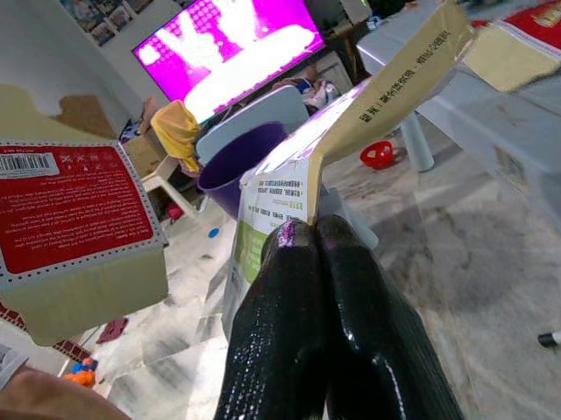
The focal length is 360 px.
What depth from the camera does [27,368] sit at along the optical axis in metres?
0.926

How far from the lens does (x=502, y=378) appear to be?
77.0 cm

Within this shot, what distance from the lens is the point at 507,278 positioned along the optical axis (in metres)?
0.902

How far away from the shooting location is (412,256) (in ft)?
3.633

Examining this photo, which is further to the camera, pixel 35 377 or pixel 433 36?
pixel 35 377

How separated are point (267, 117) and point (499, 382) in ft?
2.844

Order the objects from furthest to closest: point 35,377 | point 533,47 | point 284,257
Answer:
point 35,377
point 533,47
point 284,257

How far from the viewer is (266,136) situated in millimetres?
1002

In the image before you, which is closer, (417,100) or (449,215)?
(417,100)

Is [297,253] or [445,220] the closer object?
[297,253]

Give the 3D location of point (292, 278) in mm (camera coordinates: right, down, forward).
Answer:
(2, 13, 66)

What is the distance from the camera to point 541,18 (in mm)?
240

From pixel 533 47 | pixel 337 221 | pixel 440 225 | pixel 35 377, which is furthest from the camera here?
pixel 440 225

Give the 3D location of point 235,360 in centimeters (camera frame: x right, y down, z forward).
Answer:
(-0.8, 2.7, 6.1)

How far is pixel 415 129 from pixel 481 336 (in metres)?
0.738

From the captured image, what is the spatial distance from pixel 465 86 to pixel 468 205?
997 millimetres

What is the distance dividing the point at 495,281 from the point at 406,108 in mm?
995

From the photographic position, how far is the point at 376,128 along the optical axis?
0.315 ft

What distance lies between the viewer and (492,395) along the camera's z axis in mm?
761

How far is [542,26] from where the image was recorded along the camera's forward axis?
23.6 centimetres

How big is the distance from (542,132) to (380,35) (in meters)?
0.338

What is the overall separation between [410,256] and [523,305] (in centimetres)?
32.9

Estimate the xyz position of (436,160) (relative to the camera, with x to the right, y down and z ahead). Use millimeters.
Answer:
(612, -179, 1381)
